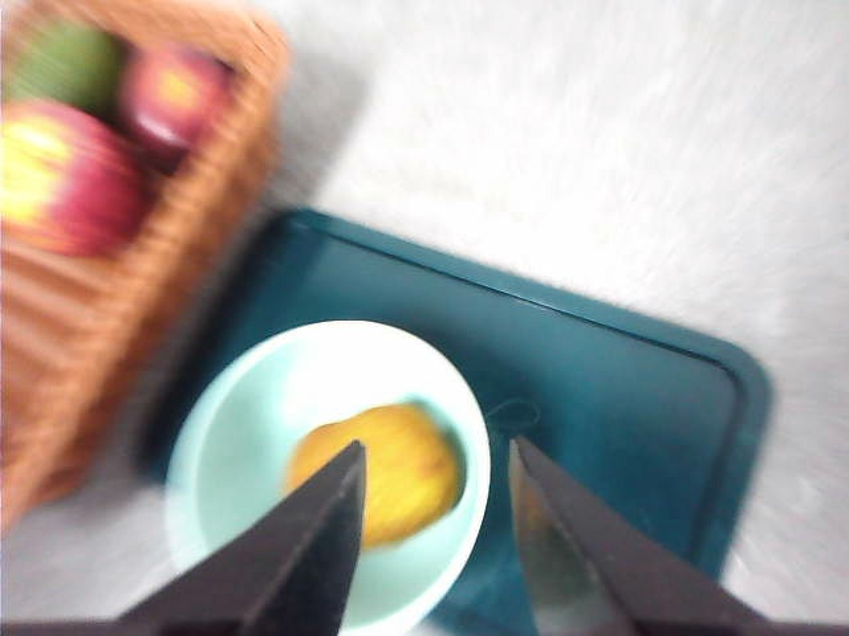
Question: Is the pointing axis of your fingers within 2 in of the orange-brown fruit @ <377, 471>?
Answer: No

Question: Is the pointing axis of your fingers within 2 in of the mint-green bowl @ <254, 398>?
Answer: No

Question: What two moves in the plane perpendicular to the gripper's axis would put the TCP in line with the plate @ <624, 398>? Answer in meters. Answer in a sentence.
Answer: It's 0.084 m right and 0.059 m down in the gripper's frame.

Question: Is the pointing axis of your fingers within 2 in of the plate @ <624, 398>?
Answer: No

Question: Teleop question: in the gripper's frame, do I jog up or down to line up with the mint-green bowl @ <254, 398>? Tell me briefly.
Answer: Shift down.

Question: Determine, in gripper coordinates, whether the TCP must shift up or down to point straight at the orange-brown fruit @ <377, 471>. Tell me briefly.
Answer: It's down in the gripper's frame.

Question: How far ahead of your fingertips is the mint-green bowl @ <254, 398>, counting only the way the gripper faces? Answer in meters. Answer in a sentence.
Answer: To be level with the mint-green bowl @ <254, 398>, the gripper must still advance 0.121 m.

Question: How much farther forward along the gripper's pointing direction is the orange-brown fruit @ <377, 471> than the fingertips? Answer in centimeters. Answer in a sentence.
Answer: To be level with the orange-brown fruit @ <377, 471>, the gripper must still advance 9.2 cm.

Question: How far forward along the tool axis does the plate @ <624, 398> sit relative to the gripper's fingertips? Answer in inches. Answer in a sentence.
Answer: The along-axis distance from the fingertips to the plate @ <624, 398> works out to 5.2 in.

